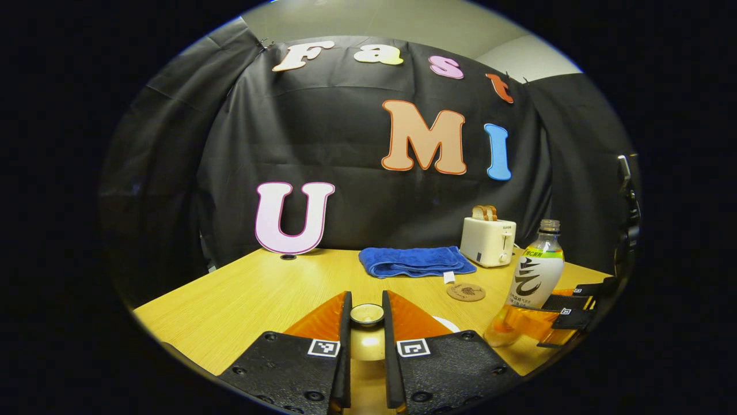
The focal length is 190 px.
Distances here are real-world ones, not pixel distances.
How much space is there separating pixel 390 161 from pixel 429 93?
1.352 feet

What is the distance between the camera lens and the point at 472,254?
52.6 cm

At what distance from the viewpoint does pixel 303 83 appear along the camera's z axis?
58.3 cm

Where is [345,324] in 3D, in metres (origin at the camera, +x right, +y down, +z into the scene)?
(-0.014, 0.082, 0.097)

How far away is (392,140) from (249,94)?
687 millimetres

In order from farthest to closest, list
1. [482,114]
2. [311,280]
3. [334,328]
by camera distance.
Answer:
[482,114], [311,280], [334,328]

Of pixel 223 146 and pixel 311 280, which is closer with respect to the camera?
pixel 311 280

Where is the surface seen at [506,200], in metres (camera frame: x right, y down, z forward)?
(0.570, -0.050, 0.592)

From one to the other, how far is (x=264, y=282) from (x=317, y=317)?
1.040 feet

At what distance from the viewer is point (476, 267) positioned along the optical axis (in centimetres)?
45.2

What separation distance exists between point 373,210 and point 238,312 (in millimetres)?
539

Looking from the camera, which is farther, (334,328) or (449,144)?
(449,144)

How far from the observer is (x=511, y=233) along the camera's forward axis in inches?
16.18

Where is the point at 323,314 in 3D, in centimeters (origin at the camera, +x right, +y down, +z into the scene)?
(-3.1, 8.2, 10.9)

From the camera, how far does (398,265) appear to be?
1.490 feet

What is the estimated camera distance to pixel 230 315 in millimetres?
183

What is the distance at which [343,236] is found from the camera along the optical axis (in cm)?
66.0

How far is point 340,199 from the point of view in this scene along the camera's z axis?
64.5 cm

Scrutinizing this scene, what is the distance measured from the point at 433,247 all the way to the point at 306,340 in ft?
2.192

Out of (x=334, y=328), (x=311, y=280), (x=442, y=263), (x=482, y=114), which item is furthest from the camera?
(x=482, y=114)

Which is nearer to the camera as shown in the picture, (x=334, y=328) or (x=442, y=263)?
(x=334, y=328)

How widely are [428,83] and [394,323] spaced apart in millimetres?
906

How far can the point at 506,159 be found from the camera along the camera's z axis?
571 mm
